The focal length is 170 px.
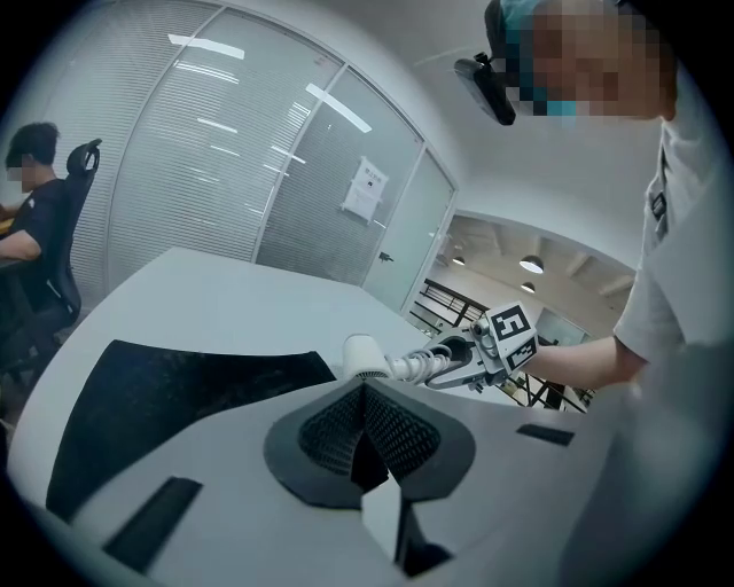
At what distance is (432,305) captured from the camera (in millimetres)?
3187

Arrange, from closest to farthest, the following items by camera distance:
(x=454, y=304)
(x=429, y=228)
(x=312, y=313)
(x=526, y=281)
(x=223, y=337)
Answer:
(x=223, y=337) → (x=312, y=313) → (x=429, y=228) → (x=454, y=304) → (x=526, y=281)

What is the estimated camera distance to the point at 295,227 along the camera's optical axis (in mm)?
1170

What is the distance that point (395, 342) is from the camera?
55.5 cm

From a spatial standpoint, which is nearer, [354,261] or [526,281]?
[354,261]

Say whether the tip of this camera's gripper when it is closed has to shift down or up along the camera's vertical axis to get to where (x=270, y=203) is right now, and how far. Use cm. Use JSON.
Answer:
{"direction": "up", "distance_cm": 66.3}

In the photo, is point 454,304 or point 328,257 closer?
point 328,257

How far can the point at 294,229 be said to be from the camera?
1.18m

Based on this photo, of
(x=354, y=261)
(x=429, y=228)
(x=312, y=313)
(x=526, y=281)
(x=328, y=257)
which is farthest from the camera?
(x=526, y=281)

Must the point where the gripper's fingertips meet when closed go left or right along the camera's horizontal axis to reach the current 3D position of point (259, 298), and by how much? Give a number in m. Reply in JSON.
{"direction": "left", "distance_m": 0.310}

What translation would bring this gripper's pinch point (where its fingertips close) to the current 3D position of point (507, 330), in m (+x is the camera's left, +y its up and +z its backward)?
(-0.201, 0.000, -0.101)

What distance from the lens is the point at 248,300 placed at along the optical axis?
0.41 m

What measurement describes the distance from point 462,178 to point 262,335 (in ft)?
9.72

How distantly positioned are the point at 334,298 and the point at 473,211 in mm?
2415

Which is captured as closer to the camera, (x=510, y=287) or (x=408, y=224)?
(x=408, y=224)

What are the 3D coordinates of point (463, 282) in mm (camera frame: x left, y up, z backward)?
(-3216, 387, -5220)

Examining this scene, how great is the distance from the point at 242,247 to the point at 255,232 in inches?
5.24

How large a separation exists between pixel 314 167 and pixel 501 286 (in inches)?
221.28

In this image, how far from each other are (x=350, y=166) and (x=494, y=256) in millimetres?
5030

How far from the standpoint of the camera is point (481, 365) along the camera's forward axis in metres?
0.23

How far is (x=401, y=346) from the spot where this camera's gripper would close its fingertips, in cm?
46.7

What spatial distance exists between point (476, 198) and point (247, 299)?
2841 millimetres

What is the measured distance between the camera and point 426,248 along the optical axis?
2214 mm

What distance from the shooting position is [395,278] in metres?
2.08

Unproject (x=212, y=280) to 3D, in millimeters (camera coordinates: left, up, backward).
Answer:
(450, 42, -412)

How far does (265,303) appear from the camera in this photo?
44.1 centimetres

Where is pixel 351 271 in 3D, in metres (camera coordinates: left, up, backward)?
(0.136, 0.223, -1.642)
